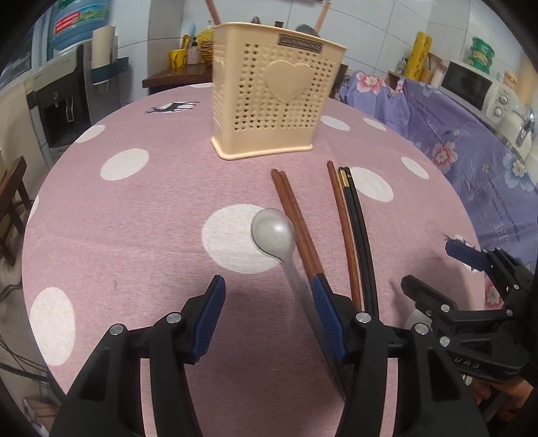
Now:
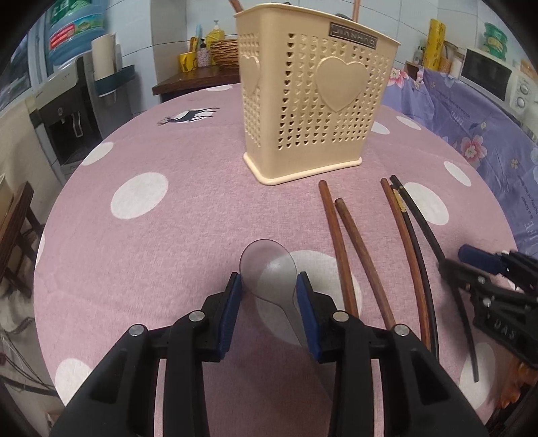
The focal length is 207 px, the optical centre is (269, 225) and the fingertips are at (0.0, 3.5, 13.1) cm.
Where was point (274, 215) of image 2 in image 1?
[227, 180]
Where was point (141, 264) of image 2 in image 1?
[121, 210]
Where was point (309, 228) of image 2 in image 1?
[252, 190]
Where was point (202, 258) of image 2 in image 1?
[168, 206]
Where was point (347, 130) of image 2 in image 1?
[295, 119]
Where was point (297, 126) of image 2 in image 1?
[250, 113]
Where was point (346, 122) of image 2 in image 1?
[294, 112]
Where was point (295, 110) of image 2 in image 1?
[249, 100]
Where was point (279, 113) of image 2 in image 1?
[236, 102]
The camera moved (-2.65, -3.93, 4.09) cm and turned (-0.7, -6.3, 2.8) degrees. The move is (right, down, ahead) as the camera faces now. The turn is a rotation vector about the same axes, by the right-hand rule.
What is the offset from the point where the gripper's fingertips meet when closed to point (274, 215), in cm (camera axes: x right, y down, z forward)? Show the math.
Same point in image 1: (227, 180)
Lens distortion: too large to triangulate
Estimated depth ≈ 16.7 cm
Right of the camera = (x − centre x) × depth ÷ focal length = (274 − 269) × 16.7 ÷ 207 = 0.4 cm
Down from the camera = (y − centre y) × depth ÷ focal length = (215 − 225) × 16.7 ÷ 207 = -0.8 cm
From the fingertips = (right, down, depth) − fingertips = (0.4, -0.8, 16.7) − (0.0, 3.5, 13.1) = (0.4, -4.3, 3.6) cm
Between the fingers? no
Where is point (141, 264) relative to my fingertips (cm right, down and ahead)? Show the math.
Same point in image 1: (121, 210)
Lens distortion: too large to triangulate
Estimated depth ≈ 13.2 cm
Right of the camera ≈ -9.6 cm
Down from the camera ≈ 2.9 cm
From the fingertips = (right, down, depth) − fingertips = (-9.6, 2.9, 13.2) − (0.0, 3.5, 13.1) = (-9.6, -0.6, 0.1) cm
Between the fingers? no
